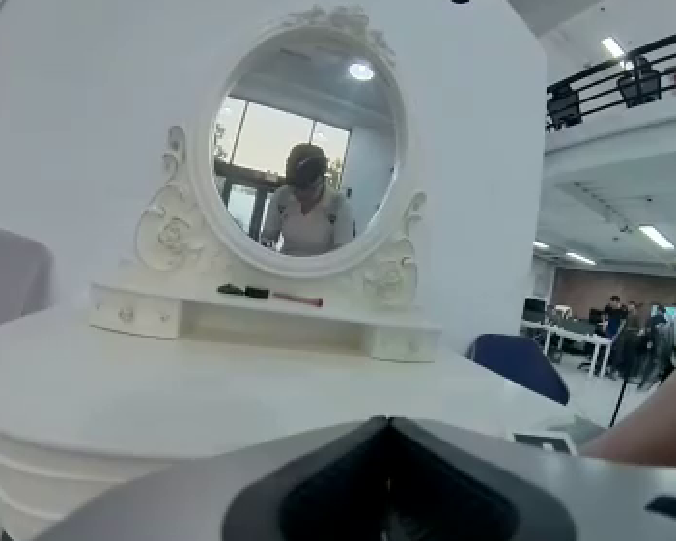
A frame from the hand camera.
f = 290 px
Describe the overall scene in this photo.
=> A white dressing table with carved decoration stands against a pale wall, and its mirror reflects a person in front of bright windows. To the right is a large open office-like space with desks, a group of people and an upper level with a black railing. The dark jaws of a gripper show at the bottom of the picture.
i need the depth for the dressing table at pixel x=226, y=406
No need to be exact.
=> 33 centimetres
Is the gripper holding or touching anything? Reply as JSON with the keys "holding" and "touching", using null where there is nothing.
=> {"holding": null, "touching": null}
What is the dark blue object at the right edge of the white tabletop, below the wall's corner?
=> It looks like the back of a dark blue chair.
